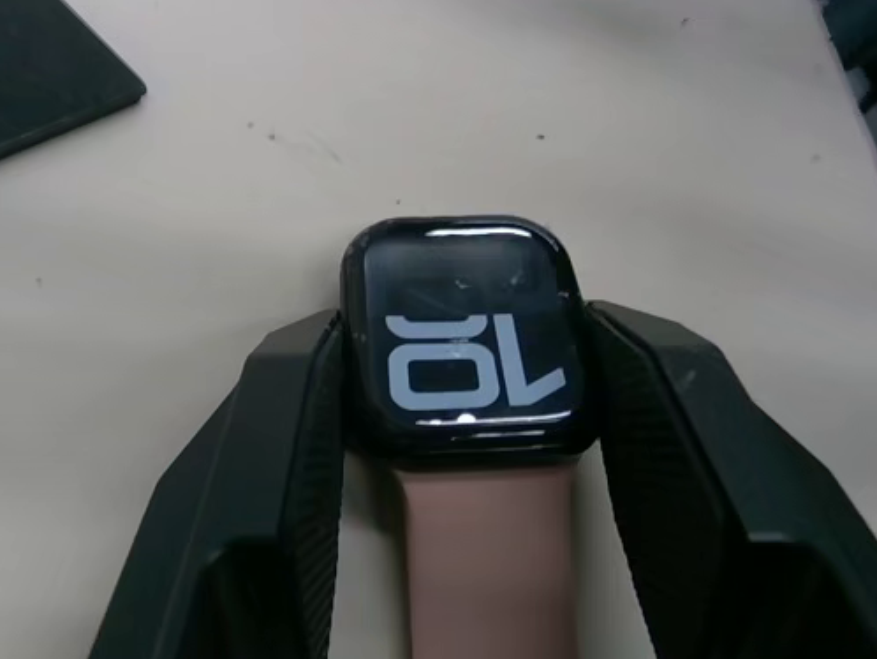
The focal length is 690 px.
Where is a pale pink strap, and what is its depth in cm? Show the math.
Location: (492, 603)
Edges: (409, 580), (571, 574)
Span in pixels = √((571 - 409)² + (580 - 574)²) = 162 px
Real span ≈ 2.1 cm
Depth = focal length × real span / span in pixels = 690 × 2.1 / 162 = 8.9 cm
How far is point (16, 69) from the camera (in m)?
0.12
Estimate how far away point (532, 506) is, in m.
0.09
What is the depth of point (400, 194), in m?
0.13
